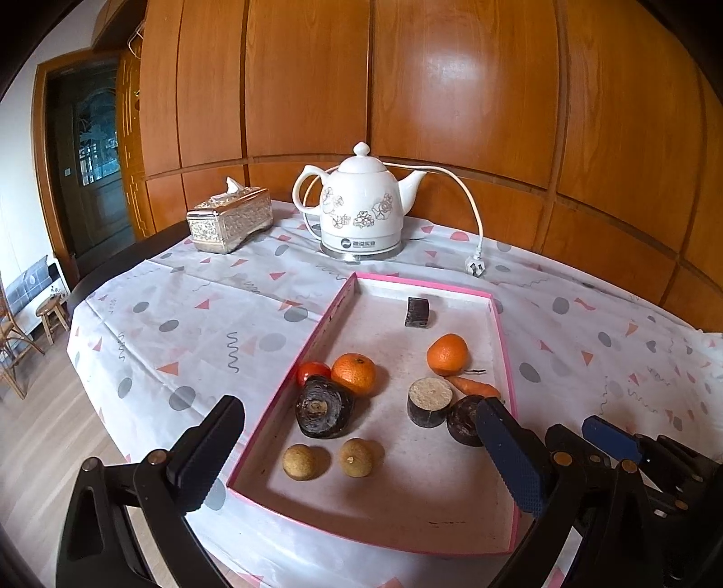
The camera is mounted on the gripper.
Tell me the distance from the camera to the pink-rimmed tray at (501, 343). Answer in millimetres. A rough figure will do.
The depth is 260 mm.
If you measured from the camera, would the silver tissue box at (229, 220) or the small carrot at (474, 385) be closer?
Looks like the small carrot.
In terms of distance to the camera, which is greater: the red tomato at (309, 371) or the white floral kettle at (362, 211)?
It's the white floral kettle.
